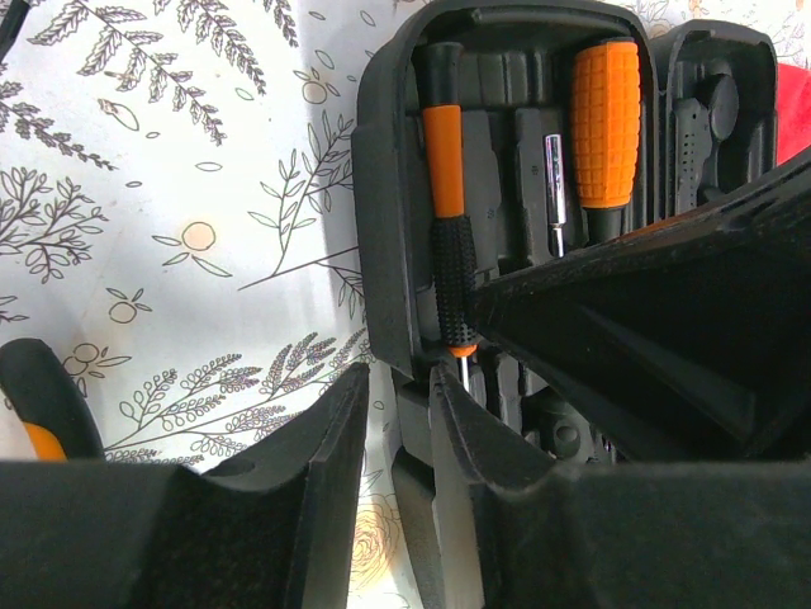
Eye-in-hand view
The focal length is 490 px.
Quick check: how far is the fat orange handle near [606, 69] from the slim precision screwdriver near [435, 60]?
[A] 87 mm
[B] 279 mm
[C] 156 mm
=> A
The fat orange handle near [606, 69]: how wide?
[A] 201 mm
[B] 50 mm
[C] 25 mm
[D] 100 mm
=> C
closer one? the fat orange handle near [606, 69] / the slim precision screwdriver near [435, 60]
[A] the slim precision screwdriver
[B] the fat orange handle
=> A
